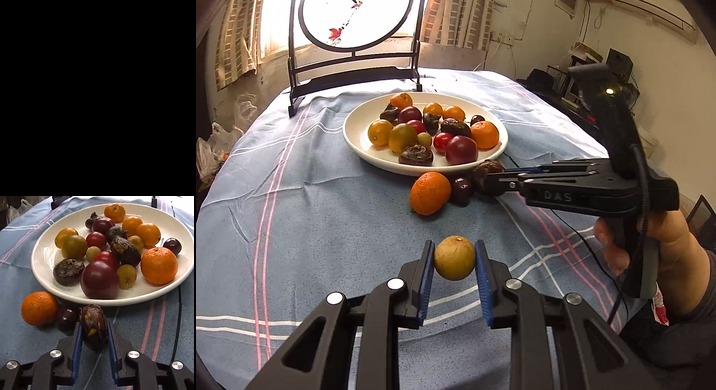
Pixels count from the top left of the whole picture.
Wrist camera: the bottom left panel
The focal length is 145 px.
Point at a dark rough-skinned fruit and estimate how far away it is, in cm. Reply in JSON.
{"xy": [94, 326], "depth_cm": 11.1}
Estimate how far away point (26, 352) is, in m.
0.145
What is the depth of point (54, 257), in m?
0.232
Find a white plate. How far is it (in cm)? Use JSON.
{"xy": [183, 236], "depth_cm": 18.9}
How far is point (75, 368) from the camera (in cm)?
7.2
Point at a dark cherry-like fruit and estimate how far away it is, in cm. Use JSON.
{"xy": [67, 317], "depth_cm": 14.0}
